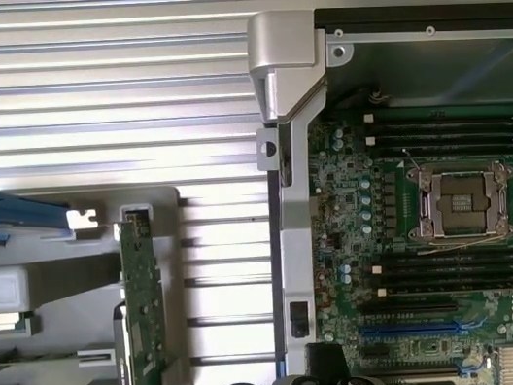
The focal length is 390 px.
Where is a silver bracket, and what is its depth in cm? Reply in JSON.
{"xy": [267, 135], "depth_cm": 22.2}
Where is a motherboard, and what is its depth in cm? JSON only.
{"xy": [459, 218], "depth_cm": 35.6}
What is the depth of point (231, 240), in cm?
37.7
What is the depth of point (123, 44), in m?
0.37
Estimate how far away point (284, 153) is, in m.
0.22
